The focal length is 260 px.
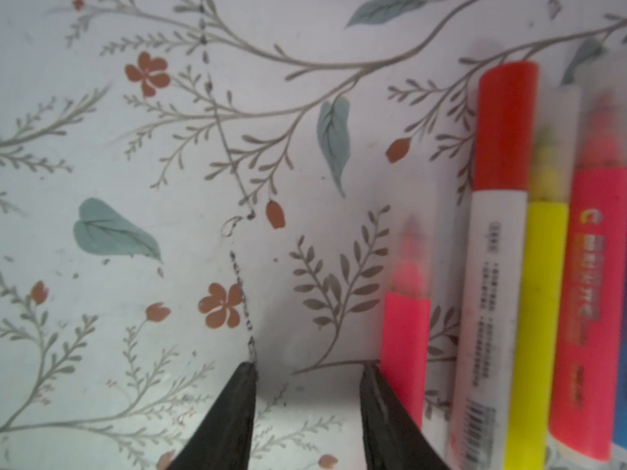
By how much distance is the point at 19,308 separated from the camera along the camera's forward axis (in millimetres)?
93

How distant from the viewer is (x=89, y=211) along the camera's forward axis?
92 mm

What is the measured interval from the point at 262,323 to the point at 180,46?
9.7cm

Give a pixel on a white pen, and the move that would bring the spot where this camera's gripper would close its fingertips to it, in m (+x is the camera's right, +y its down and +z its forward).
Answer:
(498, 284), offset (0.063, -0.033, -0.008)

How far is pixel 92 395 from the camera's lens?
0.315 ft

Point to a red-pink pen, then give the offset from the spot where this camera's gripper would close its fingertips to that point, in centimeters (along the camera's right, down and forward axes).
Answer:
(594, 284), offset (9.7, -3.3, -0.5)

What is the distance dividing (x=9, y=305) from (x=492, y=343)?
0.168m

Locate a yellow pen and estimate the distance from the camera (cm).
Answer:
(541, 304), 9.0 cm

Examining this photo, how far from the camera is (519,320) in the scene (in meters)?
0.091

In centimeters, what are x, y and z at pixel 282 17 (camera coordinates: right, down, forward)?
(-1.1, -7.3, 9.1)

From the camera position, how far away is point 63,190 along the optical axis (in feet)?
0.298

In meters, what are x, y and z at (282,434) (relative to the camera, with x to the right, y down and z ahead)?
(-0.012, 0.071, 0.101)

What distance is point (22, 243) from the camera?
0.091 meters

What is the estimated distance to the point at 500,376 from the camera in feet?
0.290

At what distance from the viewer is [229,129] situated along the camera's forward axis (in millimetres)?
93

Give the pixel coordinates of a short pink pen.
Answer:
(406,345)

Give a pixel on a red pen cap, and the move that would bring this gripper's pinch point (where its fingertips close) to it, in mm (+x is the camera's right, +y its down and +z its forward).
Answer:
(508,126), offset (66, -81, -10)

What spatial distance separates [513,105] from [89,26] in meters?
0.145

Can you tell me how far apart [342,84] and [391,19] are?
2.8 centimetres
